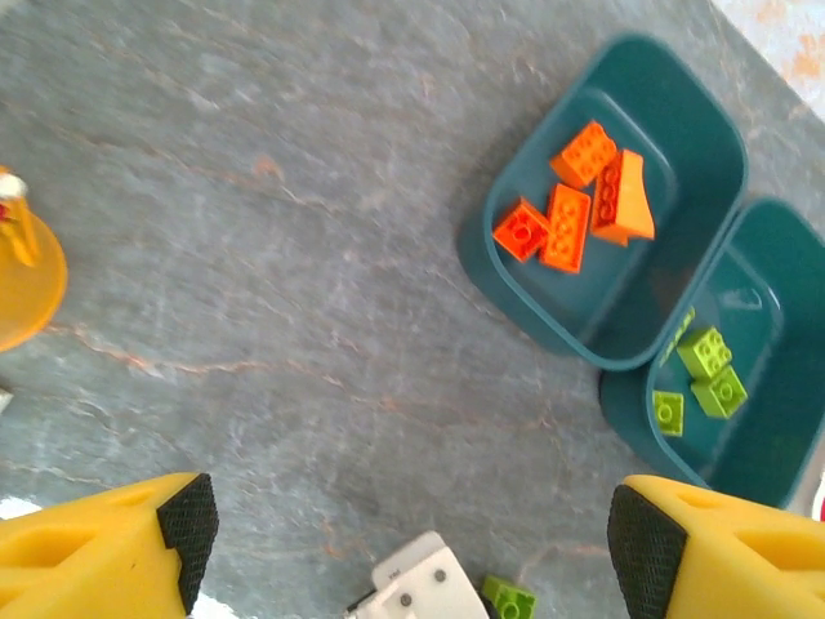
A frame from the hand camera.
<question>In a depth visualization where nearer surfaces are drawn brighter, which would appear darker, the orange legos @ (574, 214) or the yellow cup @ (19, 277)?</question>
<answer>the orange legos</answer>
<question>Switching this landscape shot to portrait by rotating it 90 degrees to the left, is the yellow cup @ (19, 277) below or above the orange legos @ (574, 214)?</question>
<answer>below</answer>
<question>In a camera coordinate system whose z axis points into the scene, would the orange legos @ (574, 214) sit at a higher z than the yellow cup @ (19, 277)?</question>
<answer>yes</answer>
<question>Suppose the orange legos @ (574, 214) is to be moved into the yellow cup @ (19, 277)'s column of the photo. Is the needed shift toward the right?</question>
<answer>no</answer>
